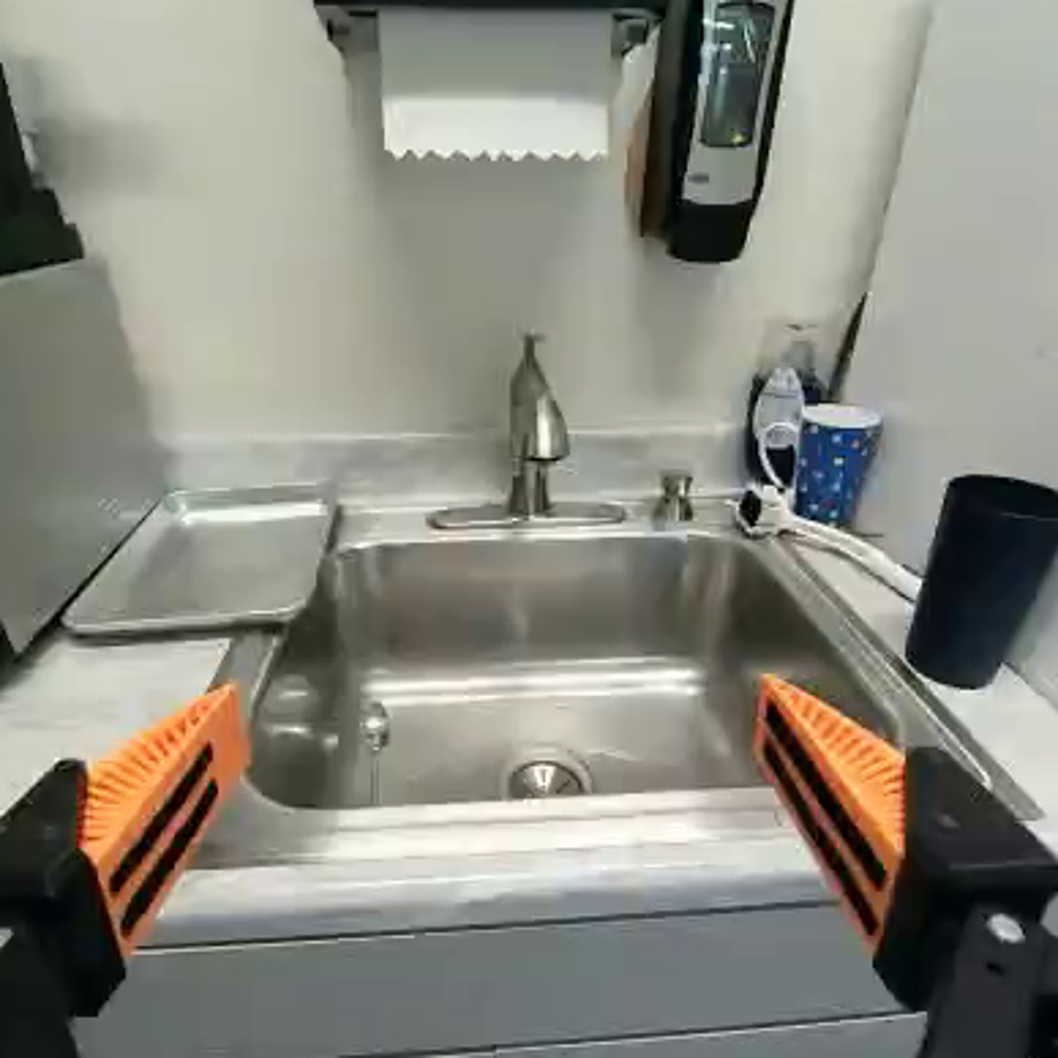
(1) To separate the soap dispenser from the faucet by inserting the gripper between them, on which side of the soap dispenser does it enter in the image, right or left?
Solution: left
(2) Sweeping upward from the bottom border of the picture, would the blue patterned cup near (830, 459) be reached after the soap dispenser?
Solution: no
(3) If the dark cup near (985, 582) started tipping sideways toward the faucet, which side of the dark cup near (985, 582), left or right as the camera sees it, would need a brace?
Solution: left
